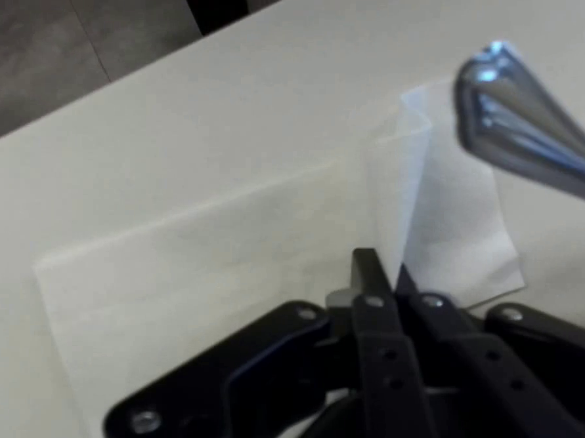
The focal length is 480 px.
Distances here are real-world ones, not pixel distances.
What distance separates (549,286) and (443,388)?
0.325 feet

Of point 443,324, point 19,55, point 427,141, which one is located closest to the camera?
point 443,324

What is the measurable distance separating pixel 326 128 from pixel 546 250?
3.65 inches

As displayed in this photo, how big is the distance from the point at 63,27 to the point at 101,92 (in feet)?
3.788

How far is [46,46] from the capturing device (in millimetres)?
1145

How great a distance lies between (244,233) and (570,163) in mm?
106

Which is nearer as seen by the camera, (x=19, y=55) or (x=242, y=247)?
(x=242, y=247)

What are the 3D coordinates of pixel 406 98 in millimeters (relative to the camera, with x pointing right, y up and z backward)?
(41, 44, -178)

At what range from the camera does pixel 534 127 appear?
104 millimetres

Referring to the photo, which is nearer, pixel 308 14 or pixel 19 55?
pixel 308 14

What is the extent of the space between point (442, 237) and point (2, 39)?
4.247 ft

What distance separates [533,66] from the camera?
180 millimetres

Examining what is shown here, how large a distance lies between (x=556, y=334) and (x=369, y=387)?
54mm

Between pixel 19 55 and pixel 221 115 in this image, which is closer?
pixel 221 115

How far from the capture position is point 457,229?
0.178 m

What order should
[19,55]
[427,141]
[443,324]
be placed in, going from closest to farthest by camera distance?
[443,324], [427,141], [19,55]

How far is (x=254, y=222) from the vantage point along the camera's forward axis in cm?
17.7

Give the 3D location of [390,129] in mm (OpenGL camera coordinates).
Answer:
(36, 32, -175)

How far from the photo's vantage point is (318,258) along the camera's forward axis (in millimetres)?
177

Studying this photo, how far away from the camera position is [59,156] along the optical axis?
0.575 feet

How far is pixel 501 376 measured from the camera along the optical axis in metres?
0.091

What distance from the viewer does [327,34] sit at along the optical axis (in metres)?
0.178

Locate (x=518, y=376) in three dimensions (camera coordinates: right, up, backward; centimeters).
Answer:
(4.3, -3.0, -9.1)
